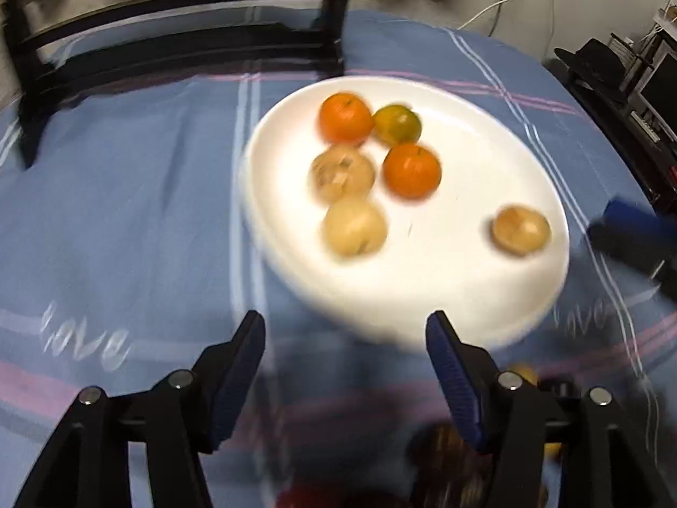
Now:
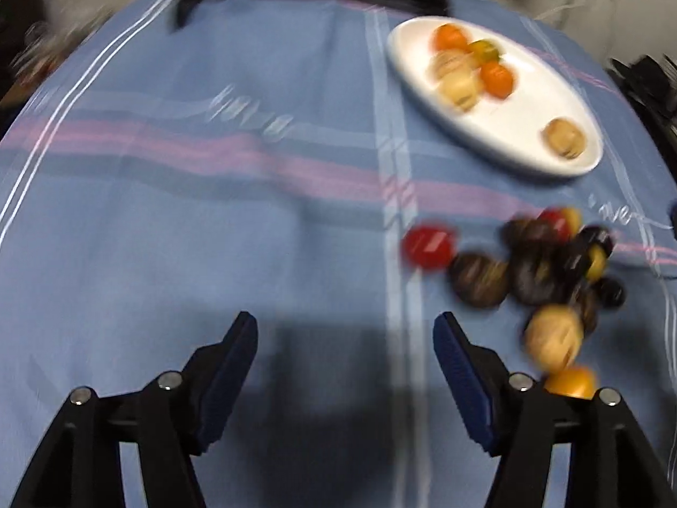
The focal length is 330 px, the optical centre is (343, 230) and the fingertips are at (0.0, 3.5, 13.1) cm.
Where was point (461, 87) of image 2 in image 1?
[352, 232]
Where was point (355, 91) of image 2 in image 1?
[204, 259]
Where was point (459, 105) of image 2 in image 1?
[355, 253]
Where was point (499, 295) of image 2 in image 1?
out of view
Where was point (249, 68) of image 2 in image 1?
[79, 244]
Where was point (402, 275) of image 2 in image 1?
out of view
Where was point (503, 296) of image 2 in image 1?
out of view
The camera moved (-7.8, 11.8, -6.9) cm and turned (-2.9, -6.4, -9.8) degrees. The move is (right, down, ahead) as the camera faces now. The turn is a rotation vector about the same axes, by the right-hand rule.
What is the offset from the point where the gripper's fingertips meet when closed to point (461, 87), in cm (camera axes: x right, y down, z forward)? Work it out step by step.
Match in image 1: (352, 232)
Lens distortion: too large to triangulate
Estimated depth ~ 25.5 cm
Right of the camera ~ 10.2 cm
Down from the camera ~ -12.5 cm
From the fingertips = (right, down, depth) - fingertips = (10.2, -12.5, 25.5) - (0.0, 3.5, 13.1) = (10.2, -16.0, 12.4) cm
Would the fingertips close on that exact spot? no
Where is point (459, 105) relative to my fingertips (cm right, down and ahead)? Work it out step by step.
Match in image 1: (355, 253)
Lens distortion: too large to triangulate
Estimated depth ~ 26.4 cm
Right of the camera ~ 10.2 cm
Down from the camera ~ -11.1 cm
From the fingertips = (right, down, depth) - fingertips = (10.2, -11.1, 26.4) - (0.0, 3.5, 13.1) = (10.2, -14.6, 13.3) cm
Would the fingertips close on that exact spot? no
